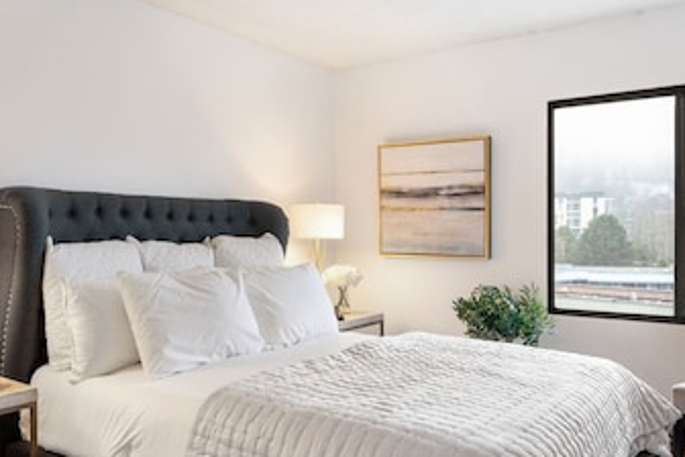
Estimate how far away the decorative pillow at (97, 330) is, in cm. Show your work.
Edge pixels: (94, 280), (94, 377)
Actual size ≈ 38.7 cm
Size in the image = 377 − 280 = 97 px
Focal length ≈ 660 px
Distance = focal length × actual size / size in the image = 660 × 38.7 / 97 = 263.3 cm
